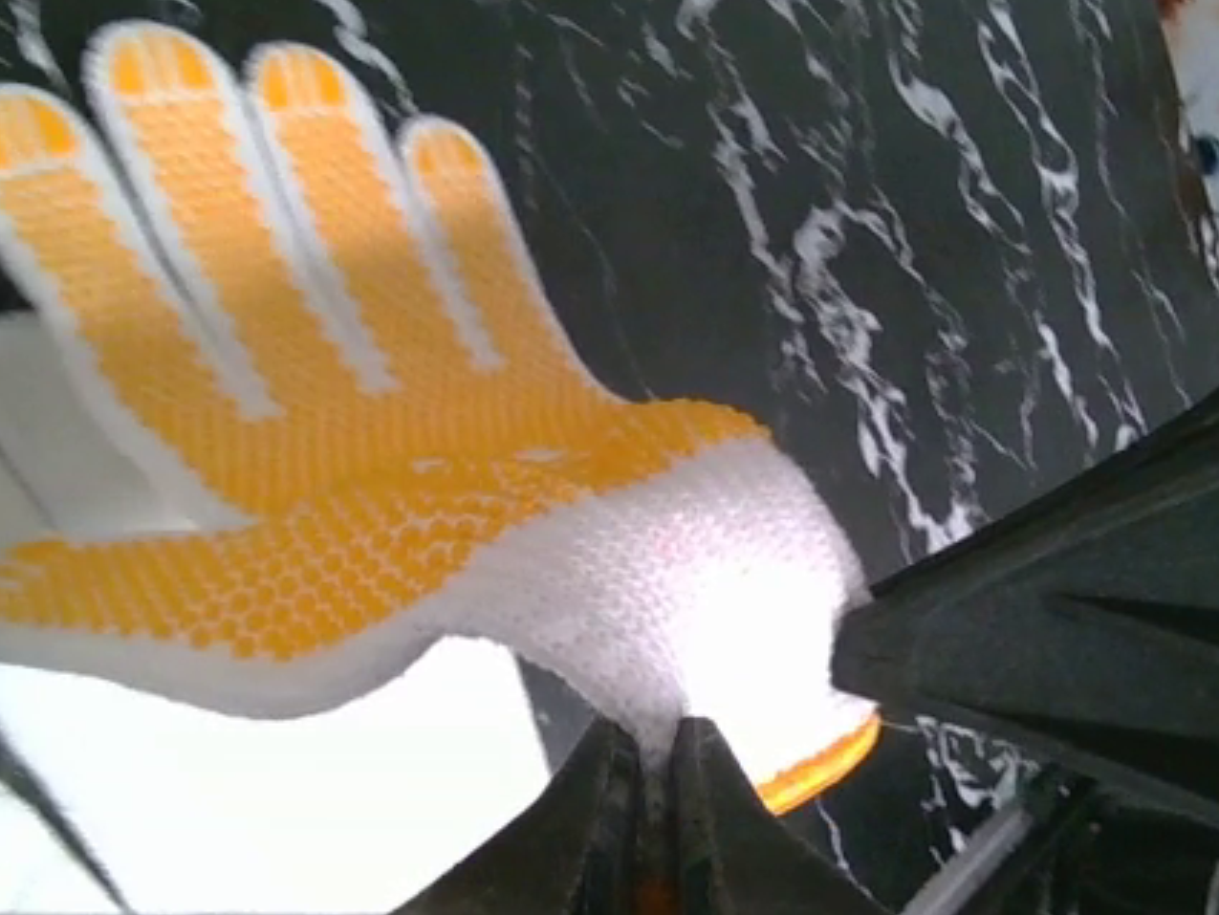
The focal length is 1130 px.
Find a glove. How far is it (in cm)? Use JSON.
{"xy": [302, 431], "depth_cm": 22.6}
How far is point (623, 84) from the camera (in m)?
0.309
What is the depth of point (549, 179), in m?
0.293
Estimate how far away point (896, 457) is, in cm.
37.4
